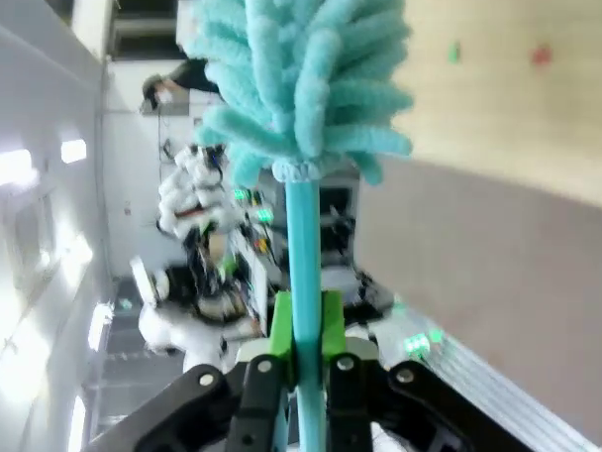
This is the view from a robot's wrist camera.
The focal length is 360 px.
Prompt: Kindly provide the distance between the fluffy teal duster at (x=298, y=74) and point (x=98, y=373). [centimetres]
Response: 470.6 cm.

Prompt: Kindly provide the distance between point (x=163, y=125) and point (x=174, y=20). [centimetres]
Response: 186.8 cm.

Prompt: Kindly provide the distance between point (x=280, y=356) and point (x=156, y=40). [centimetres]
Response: 644.9 cm.

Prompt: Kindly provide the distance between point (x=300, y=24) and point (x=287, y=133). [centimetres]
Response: 3.2 cm.

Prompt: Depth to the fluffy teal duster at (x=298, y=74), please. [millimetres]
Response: 92 mm.

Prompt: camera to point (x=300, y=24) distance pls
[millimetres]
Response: 89 mm.

